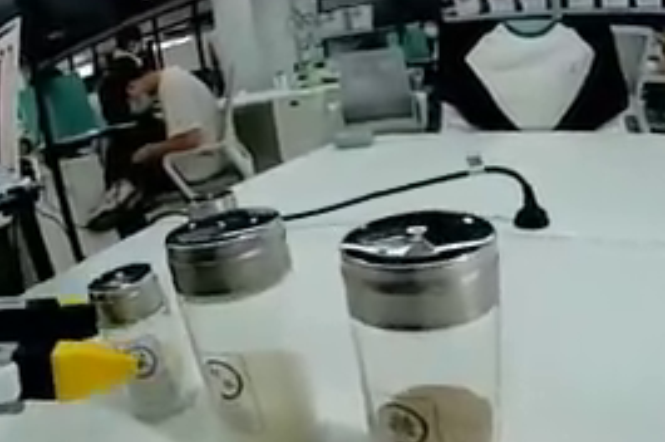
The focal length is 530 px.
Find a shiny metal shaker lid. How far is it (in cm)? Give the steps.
Location: (420, 269)
Edges: (342, 271), (498, 271)
Span in pixels = 498 - 342 = 156 px
Physical span ≈ 5.0 cm
Distance = focal length * physical span / span in pixels = 530 * 5.0 / 156 = 17.0 cm
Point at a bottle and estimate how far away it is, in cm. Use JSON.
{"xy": [129, 297], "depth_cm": 27.2}
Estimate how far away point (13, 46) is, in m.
0.57
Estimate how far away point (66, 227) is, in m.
1.78
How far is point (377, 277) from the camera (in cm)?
16.2
